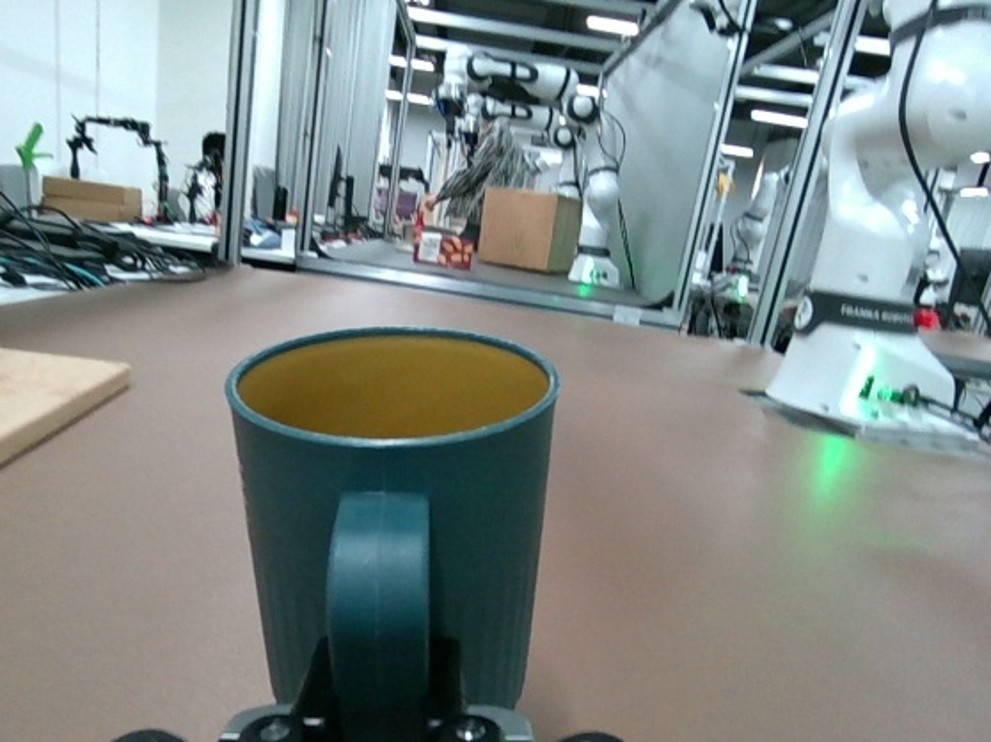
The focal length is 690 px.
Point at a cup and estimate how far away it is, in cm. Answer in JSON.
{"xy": [395, 444], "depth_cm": 12.4}
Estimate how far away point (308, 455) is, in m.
0.13
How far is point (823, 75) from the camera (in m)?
1.26
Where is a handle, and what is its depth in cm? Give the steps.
Location: (379, 547)
Edge pixels: (331, 661), (427, 661)
Size in the image = 427 - 331 = 96 px
Actual size ~ 1.6 cm
Depth = focal length * actual size / size in the image = 690 * 1.6 / 96 = 11.5 cm
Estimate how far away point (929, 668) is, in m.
0.31
